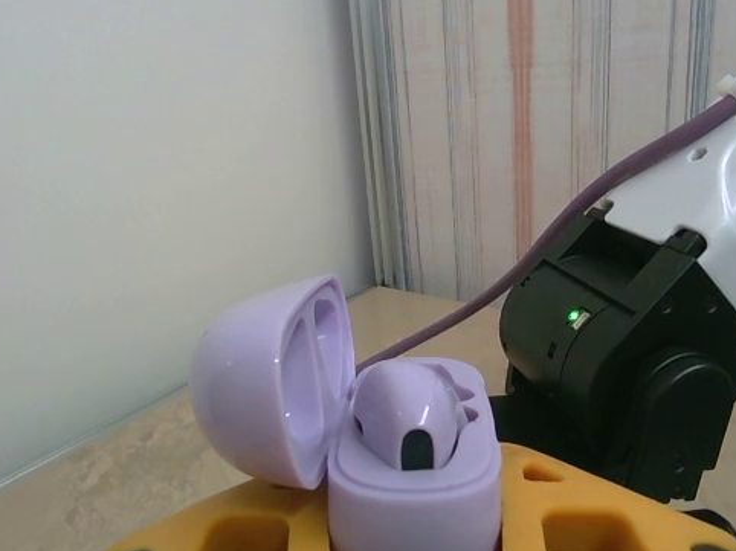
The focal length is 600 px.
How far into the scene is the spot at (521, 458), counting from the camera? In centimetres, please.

8.1 cm.

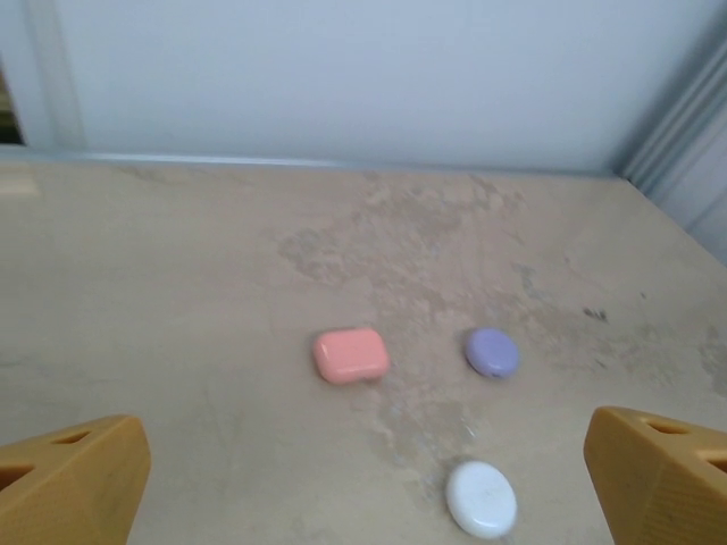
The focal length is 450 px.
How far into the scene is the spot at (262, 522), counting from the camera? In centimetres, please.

27.9 cm.

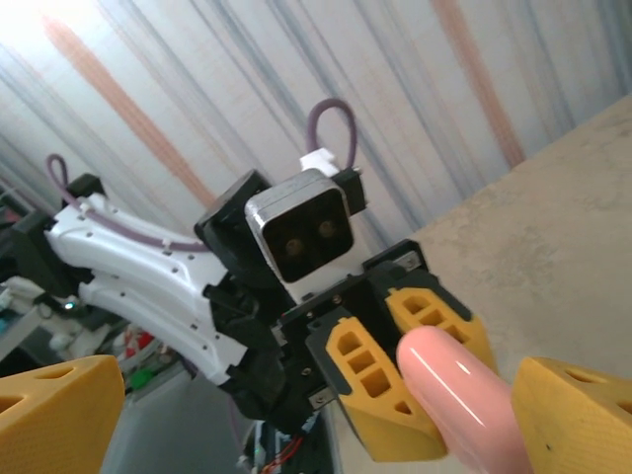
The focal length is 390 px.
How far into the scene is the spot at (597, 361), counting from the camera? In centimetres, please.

36.8 cm.

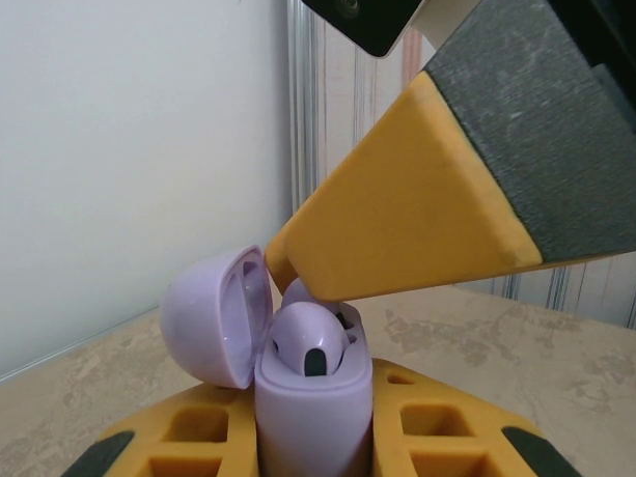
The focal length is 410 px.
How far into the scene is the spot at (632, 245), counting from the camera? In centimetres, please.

7.0 cm.

